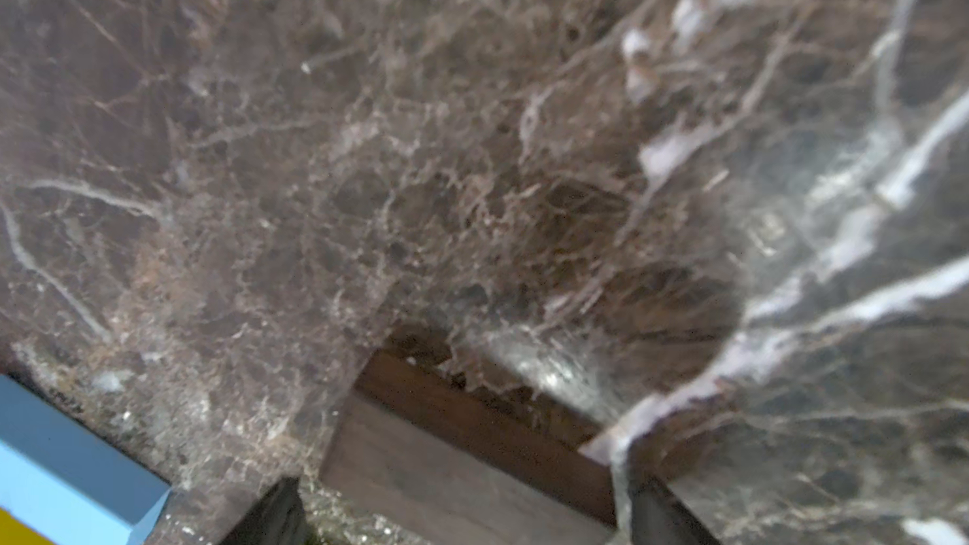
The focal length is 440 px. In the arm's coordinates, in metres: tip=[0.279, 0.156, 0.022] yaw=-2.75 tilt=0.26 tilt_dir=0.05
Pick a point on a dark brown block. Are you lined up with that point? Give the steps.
Dark brown block: at (454, 449)
Spot straight below the gripper: (467, 504)
Gap right in the image ≈ -0.003 m
Gap up in the image ≈ 0.016 m
Image right, in the arm's axes = (cos(yaw), sin(yaw)) = (cos(-2.75), sin(-2.75)) = (-0.924, -0.382)
Image up, in the arm's axes = (-sin(yaw), cos(yaw)) = (0.382, -0.924)
Move = gap right · image right + gap up · image up = -0.003 · (-0.924, -0.382) + 0.016 · (0.382, -0.924) = (0.009, -0.014) m
New position = tip + move = (0.279, 0.156) + (0.009, -0.014) = (0.288, 0.142) m
Distance to move = √(0.009² + (-0.014)²) = 0.017 m
Lined up (within 0.02 m)? 0.017 < 0.02, so yes
